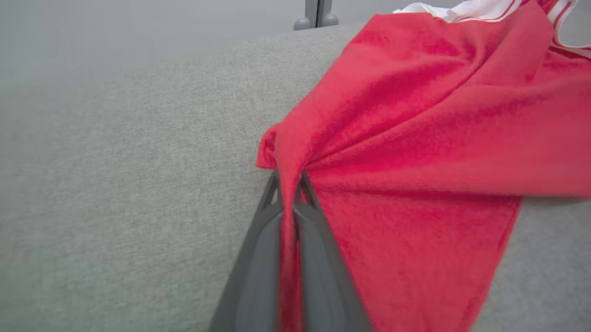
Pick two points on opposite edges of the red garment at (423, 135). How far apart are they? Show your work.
True size ~ 14.8 cm
Edges: (339, 57), (514, 219)
Size in pixels = sqrt((514 - 339)**2 + (219 - 57)**2) = 238 px
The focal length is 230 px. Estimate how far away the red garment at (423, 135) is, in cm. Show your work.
Distance from the camera = focal length * true size / size in pixels = 230 * 14.8 / 238 = 14.3 cm
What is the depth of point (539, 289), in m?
0.108
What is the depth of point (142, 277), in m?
0.113
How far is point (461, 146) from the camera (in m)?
0.144
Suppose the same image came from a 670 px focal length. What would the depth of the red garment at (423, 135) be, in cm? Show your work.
Distance from the camera = focal length * true size / size in pixels = 670 * 14.8 / 238 = 41.7 cm
